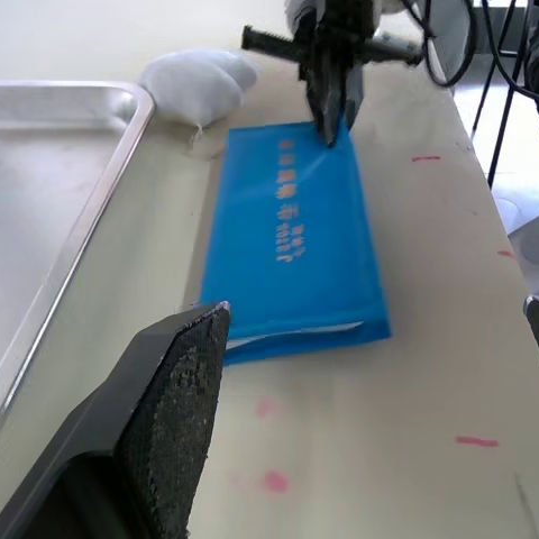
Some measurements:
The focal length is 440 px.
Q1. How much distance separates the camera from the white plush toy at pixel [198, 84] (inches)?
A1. About 12.1in

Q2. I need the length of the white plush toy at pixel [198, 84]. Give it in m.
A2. About 0.072m

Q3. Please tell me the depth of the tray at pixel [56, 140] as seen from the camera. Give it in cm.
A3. About 31.9cm

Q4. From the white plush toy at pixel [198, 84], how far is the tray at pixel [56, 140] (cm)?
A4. About 11.3cm

